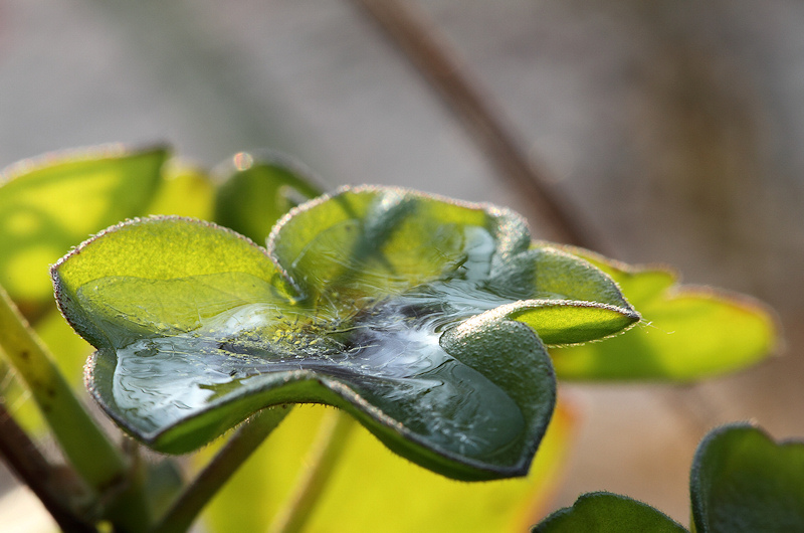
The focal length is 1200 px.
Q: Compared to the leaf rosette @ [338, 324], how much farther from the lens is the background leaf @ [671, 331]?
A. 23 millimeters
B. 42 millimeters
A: A.
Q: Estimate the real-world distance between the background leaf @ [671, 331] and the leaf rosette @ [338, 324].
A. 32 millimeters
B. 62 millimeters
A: A.
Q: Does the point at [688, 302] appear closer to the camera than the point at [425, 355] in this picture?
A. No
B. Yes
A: A.
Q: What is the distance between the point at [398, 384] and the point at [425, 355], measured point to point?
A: 3 millimeters
